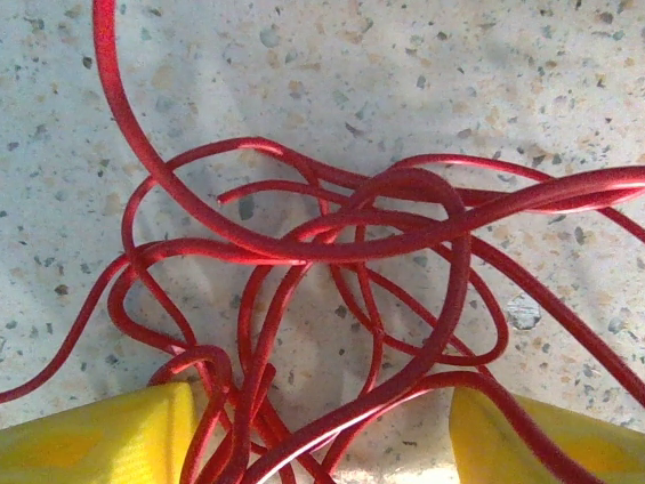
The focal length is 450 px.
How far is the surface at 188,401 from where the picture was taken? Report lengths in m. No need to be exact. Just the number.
0.09
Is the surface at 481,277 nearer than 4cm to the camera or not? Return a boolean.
False
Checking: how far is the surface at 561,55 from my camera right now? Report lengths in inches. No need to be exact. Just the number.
4
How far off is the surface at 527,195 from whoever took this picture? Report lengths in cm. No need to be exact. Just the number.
6
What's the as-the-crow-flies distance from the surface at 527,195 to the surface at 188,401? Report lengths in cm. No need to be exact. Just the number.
8
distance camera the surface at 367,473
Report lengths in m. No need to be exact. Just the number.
0.10
